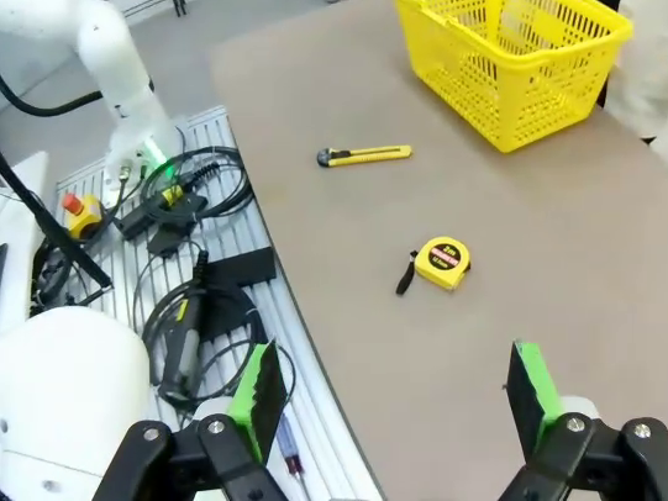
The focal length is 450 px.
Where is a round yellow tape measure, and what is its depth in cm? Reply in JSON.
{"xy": [442, 260], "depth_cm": 52.6}
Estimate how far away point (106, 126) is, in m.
2.521
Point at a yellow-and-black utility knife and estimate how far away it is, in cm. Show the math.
Pixel: (363, 156)
Edges: (316, 158), (411, 154)
Span in pixels = √((411 − 316)² + (158 − 154)²) = 95 px
Real span ≈ 14.5 cm
Depth = focal length × real span / span in pixels = 450 × 14.5 / 95 = 68.7 cm
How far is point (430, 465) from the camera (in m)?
0.393
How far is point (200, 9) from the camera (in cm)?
366.5
